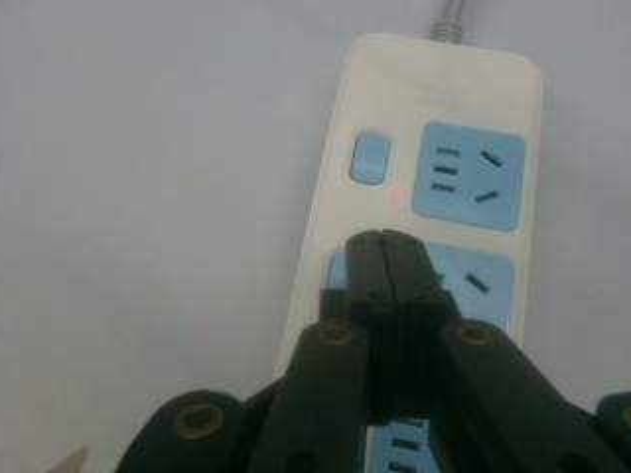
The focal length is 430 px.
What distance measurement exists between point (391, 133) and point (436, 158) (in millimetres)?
18

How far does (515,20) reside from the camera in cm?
18.9

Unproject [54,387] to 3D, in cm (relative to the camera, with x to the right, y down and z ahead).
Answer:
(-9.4, 5.5, 16.1)

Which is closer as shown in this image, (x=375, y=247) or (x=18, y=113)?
(x=375, y=247)

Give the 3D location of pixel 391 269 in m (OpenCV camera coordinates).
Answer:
(0.016, 0.007, 0.090)

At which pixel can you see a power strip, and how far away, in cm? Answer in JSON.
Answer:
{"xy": [438, 109], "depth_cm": 14.8}

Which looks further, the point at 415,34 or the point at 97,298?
the point at 415,34

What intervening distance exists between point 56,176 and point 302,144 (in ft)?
0.34

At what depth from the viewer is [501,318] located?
0.13 m

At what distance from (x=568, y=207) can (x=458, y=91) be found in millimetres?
66

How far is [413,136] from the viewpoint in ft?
0.48

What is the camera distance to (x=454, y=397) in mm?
64

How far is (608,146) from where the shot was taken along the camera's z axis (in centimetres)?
17.0

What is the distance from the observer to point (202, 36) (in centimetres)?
19.6

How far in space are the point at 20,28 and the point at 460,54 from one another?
195 mm

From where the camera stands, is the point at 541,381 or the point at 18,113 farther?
the point at 18,113

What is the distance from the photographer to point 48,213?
179 millimetres

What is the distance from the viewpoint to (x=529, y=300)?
0.514 ft
